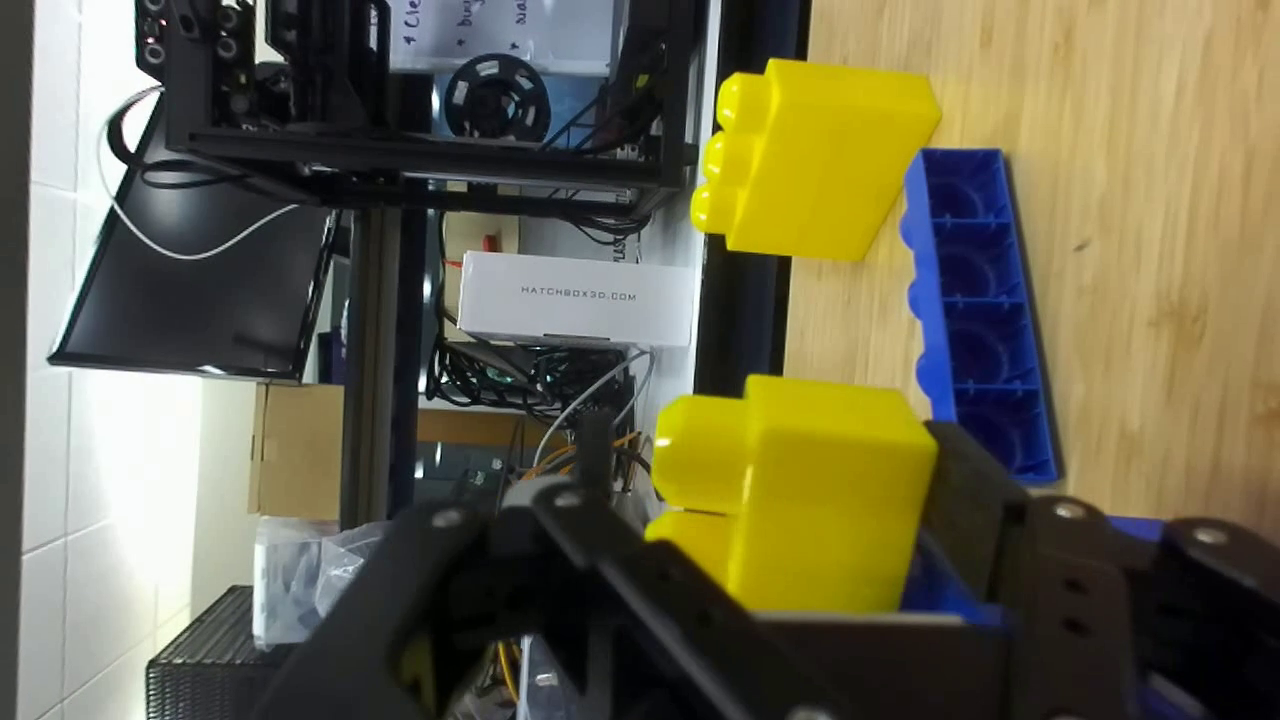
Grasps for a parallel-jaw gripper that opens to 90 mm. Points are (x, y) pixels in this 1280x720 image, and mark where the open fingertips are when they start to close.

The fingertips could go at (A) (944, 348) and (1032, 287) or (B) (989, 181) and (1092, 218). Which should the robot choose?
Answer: A

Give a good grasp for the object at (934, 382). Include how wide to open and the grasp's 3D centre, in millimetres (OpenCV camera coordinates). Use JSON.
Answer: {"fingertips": [[962, 421], [1046, 372]], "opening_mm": 53, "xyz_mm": [133, 13, 271]}

